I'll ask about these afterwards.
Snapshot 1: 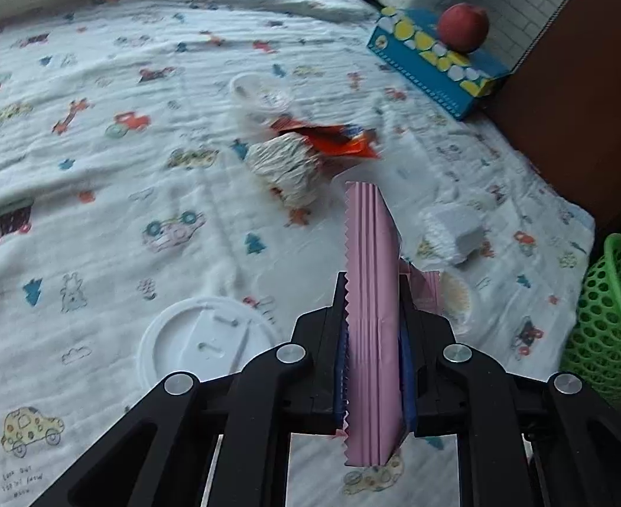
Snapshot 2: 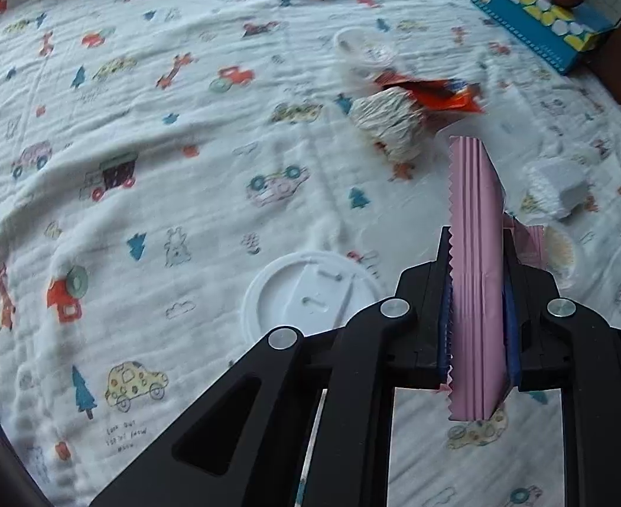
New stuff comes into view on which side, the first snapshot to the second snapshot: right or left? left
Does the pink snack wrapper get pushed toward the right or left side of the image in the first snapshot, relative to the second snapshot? left
